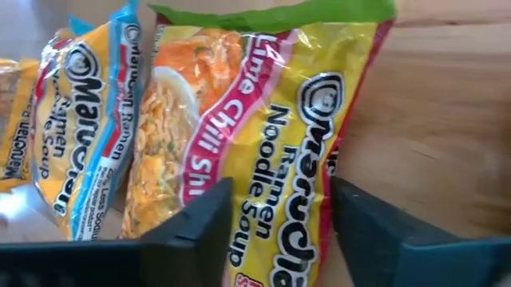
Follow the gripper's pointing line: does it get within 0.03 m of the lime-chili-shrimp packet at x=258, y=72? Answer yes or no.
=> no
tcp to the lime-chili-shrimp packet at x=258, y=72 along the approach axis, how far
=> about 0.005 m
